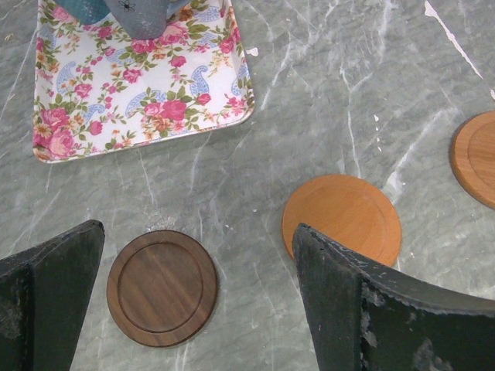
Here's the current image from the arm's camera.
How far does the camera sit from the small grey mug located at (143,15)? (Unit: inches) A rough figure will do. 13 inches
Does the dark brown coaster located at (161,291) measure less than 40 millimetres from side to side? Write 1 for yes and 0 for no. 0
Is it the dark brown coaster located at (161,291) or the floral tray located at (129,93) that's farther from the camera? the floral tray
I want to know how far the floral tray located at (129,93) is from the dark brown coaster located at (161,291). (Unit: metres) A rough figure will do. 0.20 metres
